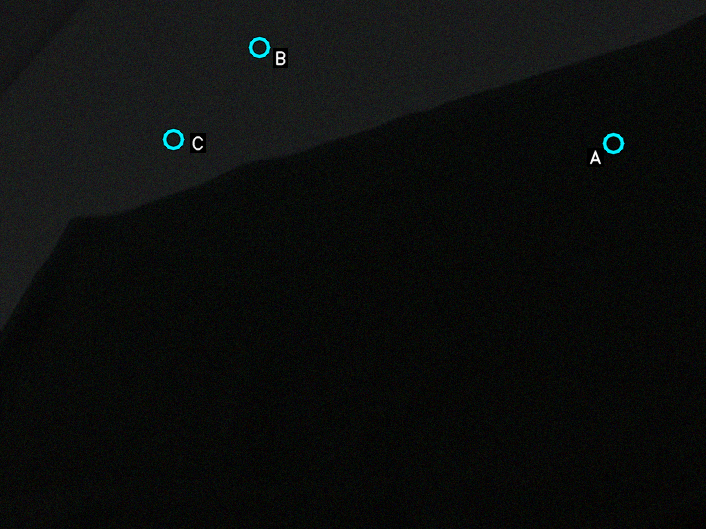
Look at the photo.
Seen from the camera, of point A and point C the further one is point C.
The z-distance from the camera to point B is eight hundred eighteen millimetres.
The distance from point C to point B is eighty-eight millimetres.
